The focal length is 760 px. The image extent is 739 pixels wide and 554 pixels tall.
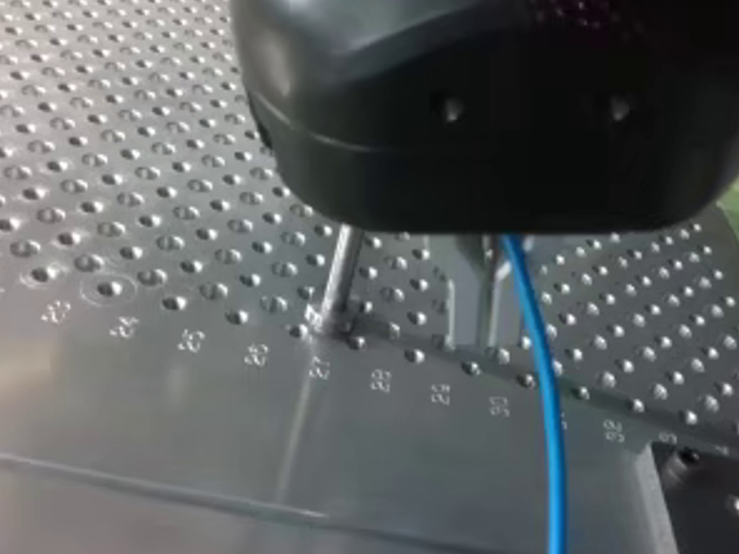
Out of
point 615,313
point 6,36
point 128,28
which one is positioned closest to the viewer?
point 615,313

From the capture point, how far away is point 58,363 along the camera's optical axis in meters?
0.220

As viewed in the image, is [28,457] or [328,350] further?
[328,350]

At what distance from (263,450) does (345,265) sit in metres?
0.064

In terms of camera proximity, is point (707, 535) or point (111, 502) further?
point (707, 535)

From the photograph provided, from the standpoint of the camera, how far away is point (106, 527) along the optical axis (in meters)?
0.184

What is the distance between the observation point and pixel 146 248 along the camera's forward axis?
0.268 m

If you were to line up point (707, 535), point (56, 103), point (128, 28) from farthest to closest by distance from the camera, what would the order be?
point (128, 28), point (56, 103), point (707, 535)

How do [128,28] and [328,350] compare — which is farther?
[128,28]

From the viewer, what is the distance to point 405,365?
250mm

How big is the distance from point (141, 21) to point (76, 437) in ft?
0.906

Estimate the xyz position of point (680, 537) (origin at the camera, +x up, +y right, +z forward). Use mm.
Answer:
(-75, 90, 212)

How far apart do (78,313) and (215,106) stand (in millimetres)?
156

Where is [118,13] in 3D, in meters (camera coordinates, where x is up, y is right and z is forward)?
(0.138, -0.130, 0.413)

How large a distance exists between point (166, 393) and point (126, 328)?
0.029m

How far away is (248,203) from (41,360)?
0.111m

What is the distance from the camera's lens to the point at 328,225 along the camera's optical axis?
0.303 meters

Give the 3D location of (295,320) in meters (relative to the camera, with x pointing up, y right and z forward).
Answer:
(-0.015, -0.024, 0.255)

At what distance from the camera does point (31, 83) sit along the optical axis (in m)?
0.337

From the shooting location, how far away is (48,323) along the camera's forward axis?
0.231 meters

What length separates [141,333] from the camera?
23.6 centimetres

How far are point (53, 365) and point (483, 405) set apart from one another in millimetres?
128

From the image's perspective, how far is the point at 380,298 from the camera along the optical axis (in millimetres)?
275
